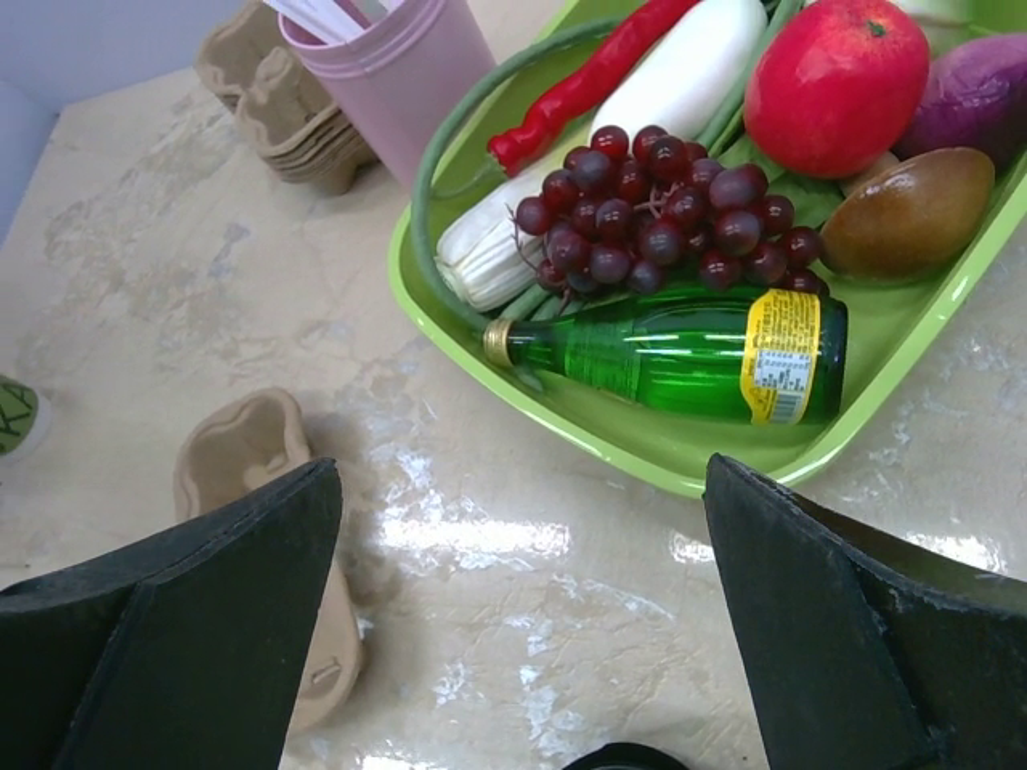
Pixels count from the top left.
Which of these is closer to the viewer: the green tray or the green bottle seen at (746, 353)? Of the two, the green tray and the green bottle seen at (746, 353), the one nearest the camera is the green bottle.
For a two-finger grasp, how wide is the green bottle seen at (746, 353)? The green bottle seen at (746, 353) has a width of 5.9 cm.
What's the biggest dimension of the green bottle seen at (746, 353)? The physical length of the green bottle seen at (746, 353) comes to roughly 18.4 cm.
